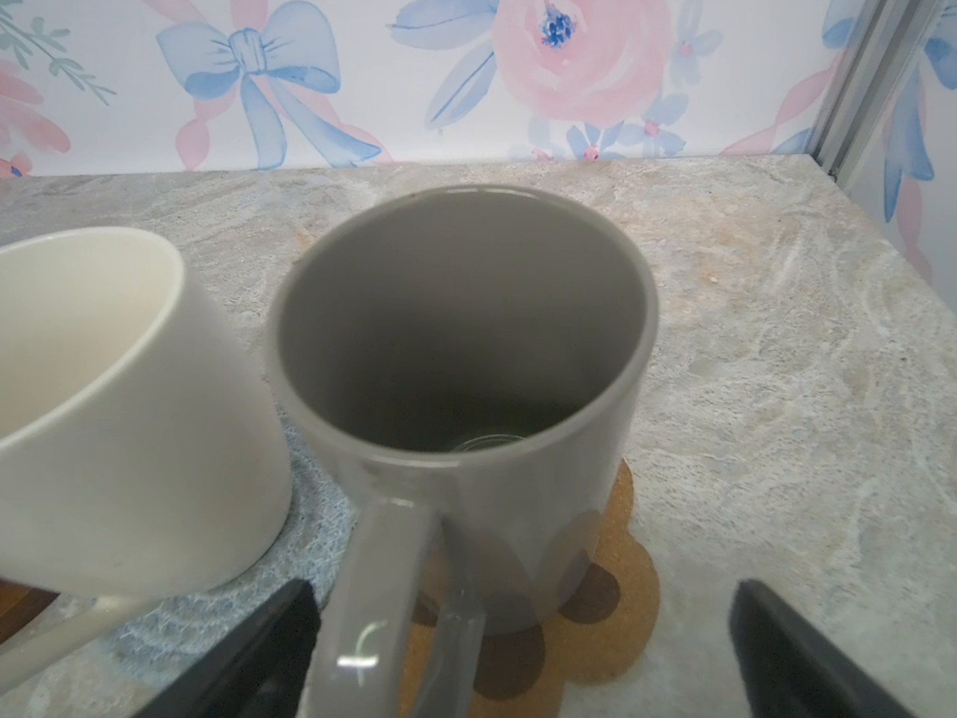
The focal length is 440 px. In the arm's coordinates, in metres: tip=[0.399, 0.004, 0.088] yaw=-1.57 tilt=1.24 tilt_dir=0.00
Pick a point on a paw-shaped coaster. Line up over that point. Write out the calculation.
Paw-shaped coaster: at (586, 646)
Spot straight below the gripper: (522, 678)
Gap right in the picture ≈ 0.021 m
Gap up in the picture ≈ 0.008 m
Picture right, in the arm's axes = (cos(yaw), sin(yaw)) = (cos(-1.57), sin(-1.57)) = (0.001, -1.000)
Picture up, in the arm's axes = (-sin(yaw), cos(yaw)) = (1.000, 0.001)
Move = gap right * picture right + gap up * picture up = 0.021 * (0.001, -1.000) + 0.008 * (1.000, 0.001) = (0.008, -0.021) m
Target = tip + move = (0.399, 0.004) + (0.008, -0.021) = (0.407, -0.017) m
Distance to move = sqrt(0.008^2 + (-0.021)^2) = 0.022 m
Already lined up (within 0.02 m)? 0.022 >= 0.02, so no
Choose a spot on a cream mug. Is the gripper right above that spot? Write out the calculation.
Cream mug: at (109, 463)
Spot straight below the gripper: (522, 678)
Gap right in the picture ≈ -0.092 m
Gap up in the picture ≈ 0.025 m
Picture right, in the arm's axes = (cos(yaw), sin(yaw)) = (cos(-1.57), sin(-1.57)) = (0.001, -1.000)
Picture up, in the arm's axes = (-sin(yaw), cos(yaw)) = (1.000, 0.001)
Move = gap right * picture right + gap up * picture up = -0.092 * (0.001, -1.000) + 0.025 * (1.000, 0.001) = (0.025, 0.092) m
Target = tip + move = (0.399, 0.004) + (0.025, 0.092) = (0.424, 0.096) m
Distance to move = sqrt(0.025^2 + 0.092^2) = 0.095 m
Lined up (within 0.02 m)? 0.095 >= 0.02, so no
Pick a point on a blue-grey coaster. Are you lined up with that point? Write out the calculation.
Blue-grey coaster: at (161, 641)
Spot straight below the gripper: (522, 678)
Gap right in the picture ≈ -0.127 m
Gap up in the picture ≈ 0.012 m
Picture right, in the arm's axes = (cos(yaw), sin(yaw)) = (cos(-1.57), sin(-1.57)) = (0.001, -1.000)
Picture up, in the arm's axes = (-sin(yaw), cos(yaw)) = (1.000, 0.001)
Move = gap right * picture right + gap up * picture up = -0.127 * (0.001, -1.000) + 0.012 * (1.000, 0.001) = (0.012, 0.127) m
Target = tip + move = (0.399, 0.004) + (0.012, 0.127) = (0.411, 0.131) m
Distance to move = sqrt(0.012^2 + 0.127^2) = 0.128 m
Lined up (within 0.02 m)? 0.128 >= 0.02, so no
